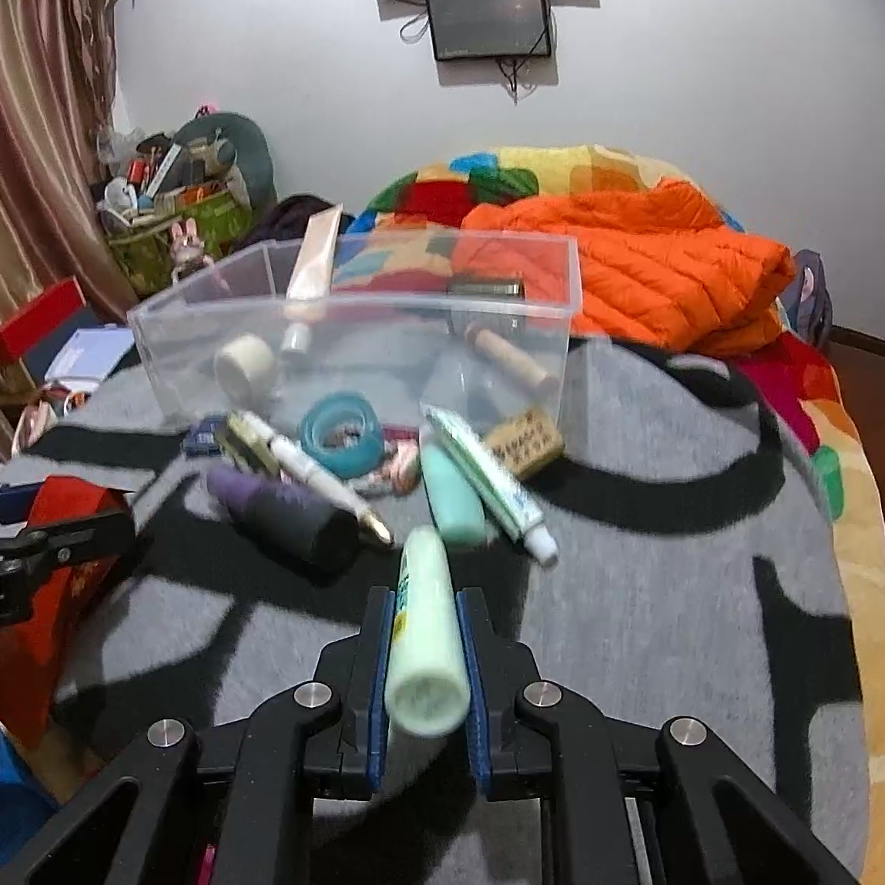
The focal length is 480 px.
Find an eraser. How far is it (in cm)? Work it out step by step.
Position in the image: (525, 442)
Opposite edges: (509, 419), (542, 467)
Size in pixels = √((542 − 509)² + (467 − 419)²) = 58 px
Actual size ≈ 2.7 cm
Depth = focal length × actual size ÷ size in pixels = 480 × 2.7 ÷ 58 = 22.3 cm
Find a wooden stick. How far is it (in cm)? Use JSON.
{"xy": [510, 357], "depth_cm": 20.5}
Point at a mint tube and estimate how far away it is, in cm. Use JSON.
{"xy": [452, 500], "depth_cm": 18.8}
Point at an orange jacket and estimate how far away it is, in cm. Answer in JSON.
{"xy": [645, 276], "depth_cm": 45.5}
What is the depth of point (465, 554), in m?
0.187
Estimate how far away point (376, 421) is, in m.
0.225
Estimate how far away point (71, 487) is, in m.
0.184
